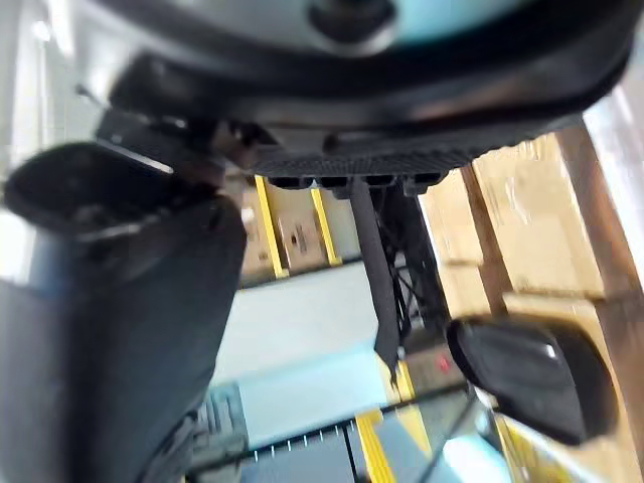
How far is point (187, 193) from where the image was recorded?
62 millimetres

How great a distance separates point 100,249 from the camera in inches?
1.88

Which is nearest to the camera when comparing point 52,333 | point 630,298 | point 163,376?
point 52,333

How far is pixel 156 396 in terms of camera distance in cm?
7.0

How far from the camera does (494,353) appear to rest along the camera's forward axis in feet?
1.383

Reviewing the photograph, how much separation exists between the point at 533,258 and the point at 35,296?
408 millimetres

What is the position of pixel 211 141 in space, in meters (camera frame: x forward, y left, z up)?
(0.060, 0.024, 0.021)

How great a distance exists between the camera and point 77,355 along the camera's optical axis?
0.168 feet

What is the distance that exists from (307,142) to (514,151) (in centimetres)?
37.0

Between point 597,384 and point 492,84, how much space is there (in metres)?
0.398

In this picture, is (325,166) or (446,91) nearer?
(446,91)

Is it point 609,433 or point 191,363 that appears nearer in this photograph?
point 191,363

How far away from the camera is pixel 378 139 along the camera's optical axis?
0.061 meters

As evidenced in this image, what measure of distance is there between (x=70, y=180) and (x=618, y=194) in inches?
14.15

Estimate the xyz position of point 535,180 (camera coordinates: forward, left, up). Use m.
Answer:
(0.322, -0.218, 0.070)

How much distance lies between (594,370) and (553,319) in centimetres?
5.9

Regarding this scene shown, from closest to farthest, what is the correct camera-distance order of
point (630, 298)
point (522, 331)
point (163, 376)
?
1. point (163, 376)
2. point (630, 298)
3. point (522, 331)

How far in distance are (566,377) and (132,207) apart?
417mm

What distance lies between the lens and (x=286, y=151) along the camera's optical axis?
0.065 meters

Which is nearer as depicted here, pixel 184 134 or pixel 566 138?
pixel 184 134

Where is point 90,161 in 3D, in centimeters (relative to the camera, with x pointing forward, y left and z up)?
(5.5, 4.4, 1.6)

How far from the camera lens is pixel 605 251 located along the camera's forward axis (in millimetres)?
292

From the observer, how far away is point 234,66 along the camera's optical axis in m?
0.047
